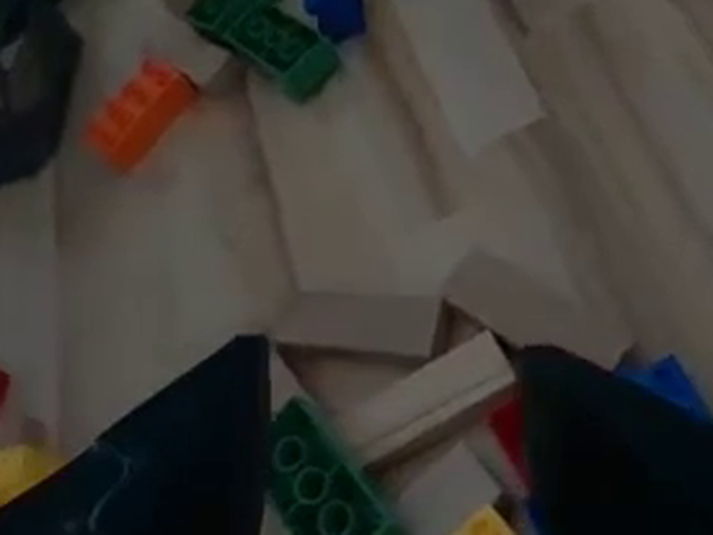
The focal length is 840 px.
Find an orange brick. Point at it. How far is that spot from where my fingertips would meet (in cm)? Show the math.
Where the fingertips would meet: pixel (407, 372), depth ≈ 10.9 cm
Orange brick: pixel (143, 109), depth ≈ 47.8 cm
Forward = object depth - fingertip depth = 47.8 - 10.9 = 36.9 cm
Right of the fingertips ≈ -11.4 cm
Down from the fingertips ≈ -8.7 cm
Straight-line distance = √(forward² + right² + down²) = √(36.9² + (-11.4)² + (-8.7)²) = 39.6 cm
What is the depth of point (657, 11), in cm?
37.8
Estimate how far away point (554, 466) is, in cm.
9.5
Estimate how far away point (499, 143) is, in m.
0.379
